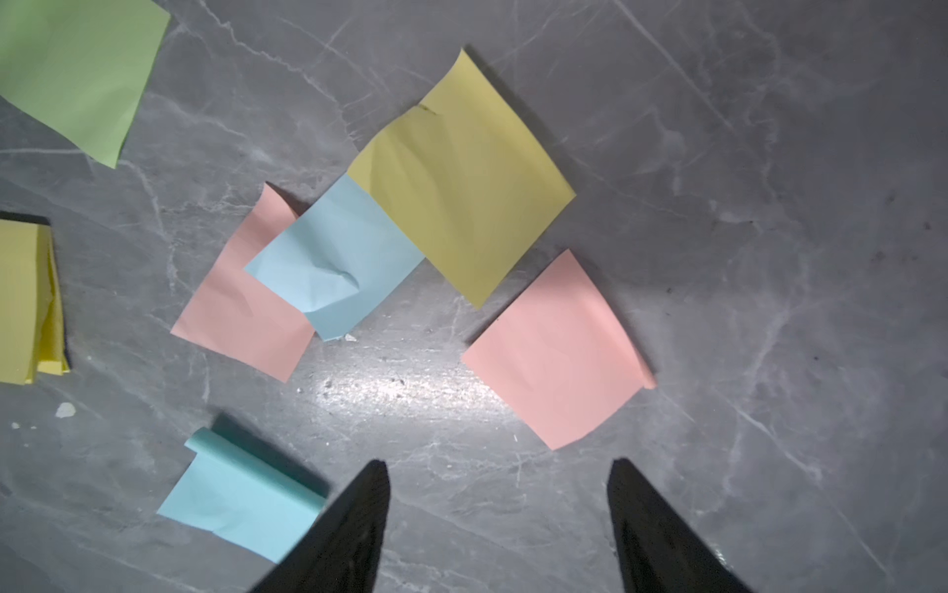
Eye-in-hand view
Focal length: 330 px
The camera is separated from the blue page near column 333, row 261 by 16 cm.
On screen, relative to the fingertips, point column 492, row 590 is lower.
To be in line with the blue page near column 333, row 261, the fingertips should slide 8 cm left.
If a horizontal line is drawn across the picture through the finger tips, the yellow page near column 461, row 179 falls above it.
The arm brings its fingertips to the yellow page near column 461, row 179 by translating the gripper 1 cm left, 6 cm up and 9 cm forward.
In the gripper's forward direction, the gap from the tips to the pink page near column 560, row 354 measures 7 cm.
